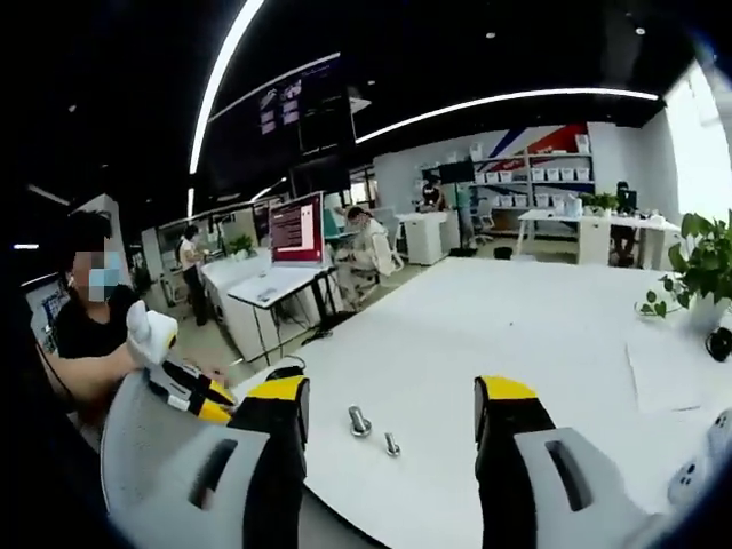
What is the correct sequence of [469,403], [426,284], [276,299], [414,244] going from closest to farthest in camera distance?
[469,403], [276,299], [426,284], [414,244]

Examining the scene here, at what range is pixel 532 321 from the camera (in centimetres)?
55.2

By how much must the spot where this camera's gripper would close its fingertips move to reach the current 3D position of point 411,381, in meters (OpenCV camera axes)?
(0.051, 0.169, 0.333)

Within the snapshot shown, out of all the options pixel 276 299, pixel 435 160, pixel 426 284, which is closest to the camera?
pixel 276 299

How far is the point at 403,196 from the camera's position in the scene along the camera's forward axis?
4759mm

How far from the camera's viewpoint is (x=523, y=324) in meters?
0.55

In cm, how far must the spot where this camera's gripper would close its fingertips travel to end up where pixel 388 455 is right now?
28.4

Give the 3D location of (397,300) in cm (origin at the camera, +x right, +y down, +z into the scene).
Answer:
(6.0, 10.0, 87.5)

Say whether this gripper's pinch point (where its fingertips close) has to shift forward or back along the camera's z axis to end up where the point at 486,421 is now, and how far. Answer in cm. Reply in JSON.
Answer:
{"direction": "back", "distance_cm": 5.8}

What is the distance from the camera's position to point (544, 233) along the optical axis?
3.59 meters

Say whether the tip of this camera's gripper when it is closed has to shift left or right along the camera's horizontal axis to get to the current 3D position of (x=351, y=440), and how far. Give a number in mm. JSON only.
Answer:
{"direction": "left", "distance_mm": 61}

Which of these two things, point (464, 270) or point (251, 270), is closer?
point (464, 270)

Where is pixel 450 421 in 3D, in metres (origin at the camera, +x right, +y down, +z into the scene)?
(0.117, 0.251, 0.340)

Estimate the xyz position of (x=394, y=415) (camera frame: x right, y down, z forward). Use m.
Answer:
(0.023, 0.256, 0.378)

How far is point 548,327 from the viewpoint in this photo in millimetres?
505

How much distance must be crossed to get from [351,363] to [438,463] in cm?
33.7

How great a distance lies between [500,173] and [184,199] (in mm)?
6286

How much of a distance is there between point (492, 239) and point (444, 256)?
3.838 feet

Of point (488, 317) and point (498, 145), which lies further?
point (498, 145)

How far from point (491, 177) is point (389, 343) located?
4409mm

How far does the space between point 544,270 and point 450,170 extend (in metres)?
2.89

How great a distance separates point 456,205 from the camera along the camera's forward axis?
11.338ft

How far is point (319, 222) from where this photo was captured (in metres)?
0.72

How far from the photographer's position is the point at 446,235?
142.88 inches

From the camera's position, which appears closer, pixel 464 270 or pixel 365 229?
pixel 464 270

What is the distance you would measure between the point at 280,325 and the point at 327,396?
2063 mm

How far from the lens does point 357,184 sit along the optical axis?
481.2 centimetres
